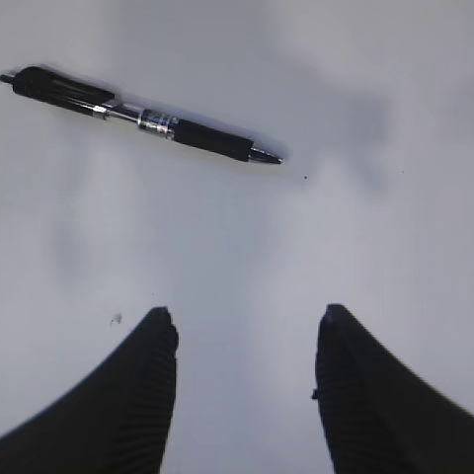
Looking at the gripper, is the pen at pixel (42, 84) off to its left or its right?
left
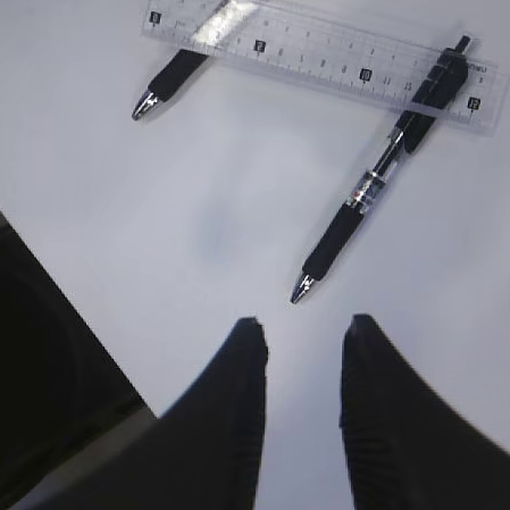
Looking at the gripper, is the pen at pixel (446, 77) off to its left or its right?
right
